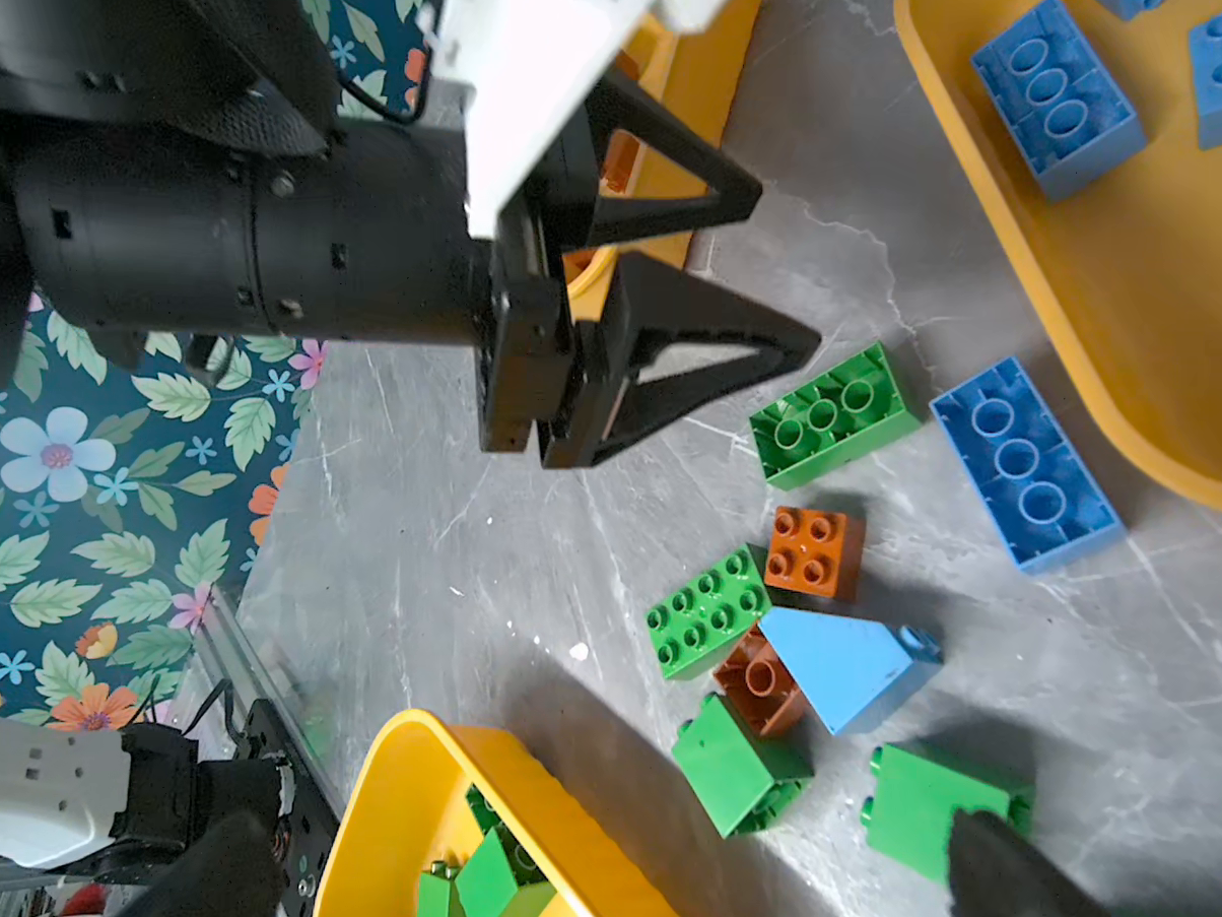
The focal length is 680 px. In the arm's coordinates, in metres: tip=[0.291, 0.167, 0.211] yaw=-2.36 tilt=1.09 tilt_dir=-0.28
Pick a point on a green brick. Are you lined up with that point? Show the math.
Green brick: at (846, 412)
Where the gripper would land if lowered vertically: (1002, 806)
Offset right in the picture ≈ -0.022 m
Offset up in the picture ≈ 0.139 m
Picture right, in the arm's axes = (cos(yaw), sin(yaw)) = (cos(-2.36), sin(-2.36)) = (-0.710, -0.704)
Picture up, in the arm's axes = (-sin(yaw), cos(yaw)) = (0.704, -0.710)
Move = offset right × picture right + offset up × picture up = -0.022 × (-0.710, -0.704) + 0.139 × (0.704, -0.710) = (0.113, -0.083) m
New position = tip + move = (0.291, 0.167) + (0.113, -0.083) = (0.404, 0.084) m
Distance to move = √(0.113² + (-0.083)²) = 0.140 m
Lined up (within 0.02 m)? 0.140 ≥ 0.02, so no
